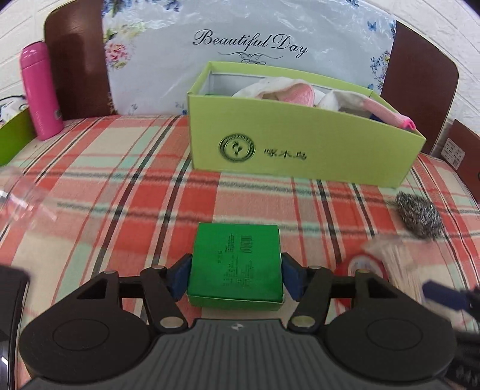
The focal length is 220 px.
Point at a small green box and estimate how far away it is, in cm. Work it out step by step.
Pixel: (237, 258)
Endpoints: (191, 264), (281, 268)
Size in the image = sqrt((281 - 191)^2 + (268 - 264)^2) = 90 px
Physical size ≈ 5.4 cm
Depth = focal length * physical size / size in the image = 220 * 5.4 / 90 = 13.2 cm
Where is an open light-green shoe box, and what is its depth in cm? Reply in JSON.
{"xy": [300, 150], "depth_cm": 21.8}
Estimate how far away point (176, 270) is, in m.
0.111
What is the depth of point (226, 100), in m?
0.179
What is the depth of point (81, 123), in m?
0.322
